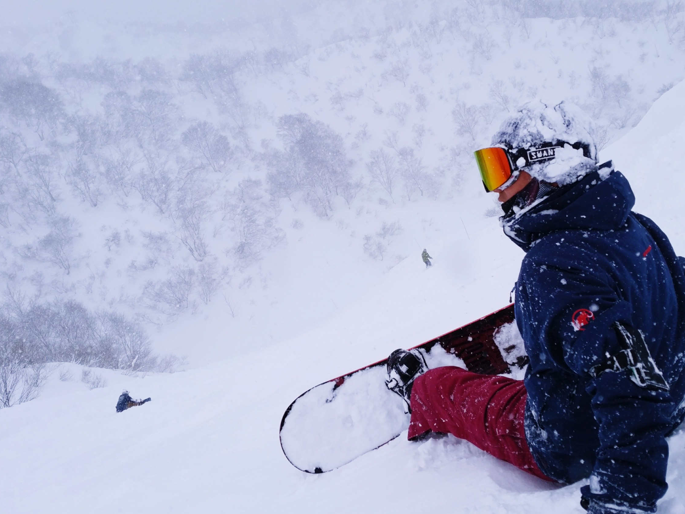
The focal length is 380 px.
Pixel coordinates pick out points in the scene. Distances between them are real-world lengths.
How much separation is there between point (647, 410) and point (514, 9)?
5484 centimetres

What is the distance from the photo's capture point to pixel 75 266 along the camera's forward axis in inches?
1416

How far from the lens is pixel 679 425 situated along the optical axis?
1.64 meters

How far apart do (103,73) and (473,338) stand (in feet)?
217

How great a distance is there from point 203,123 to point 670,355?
5028cm

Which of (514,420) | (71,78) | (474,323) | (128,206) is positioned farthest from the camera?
(71,78)

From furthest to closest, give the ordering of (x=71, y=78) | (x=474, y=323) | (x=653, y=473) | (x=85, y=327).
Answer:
(x=71, y=78) > (x=85, y=327) > (x=474, y=323) > (x=653, y=473)

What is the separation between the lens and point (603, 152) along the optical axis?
29.8 ft

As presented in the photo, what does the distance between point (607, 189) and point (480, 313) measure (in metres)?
4.70

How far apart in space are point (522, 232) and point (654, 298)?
1.95 feet

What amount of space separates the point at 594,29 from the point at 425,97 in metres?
18.1

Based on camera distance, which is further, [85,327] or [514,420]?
[85,327]

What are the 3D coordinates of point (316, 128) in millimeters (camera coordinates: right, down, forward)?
(-2508, -13711, 41404)

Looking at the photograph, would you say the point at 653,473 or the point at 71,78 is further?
the point at 71,78

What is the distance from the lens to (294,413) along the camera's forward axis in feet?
12.3

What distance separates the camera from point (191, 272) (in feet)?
108

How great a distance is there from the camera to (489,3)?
4596 centimetres

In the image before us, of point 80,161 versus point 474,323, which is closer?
point 474,323

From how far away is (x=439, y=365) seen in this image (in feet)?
11.3

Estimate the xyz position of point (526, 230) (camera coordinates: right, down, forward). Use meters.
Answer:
(0.78, -0.11, 1.55)

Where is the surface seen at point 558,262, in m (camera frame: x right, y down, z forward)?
(0.80, 0.02, 1.34)

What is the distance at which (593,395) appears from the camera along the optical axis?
1.39 meters

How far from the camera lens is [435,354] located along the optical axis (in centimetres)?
354
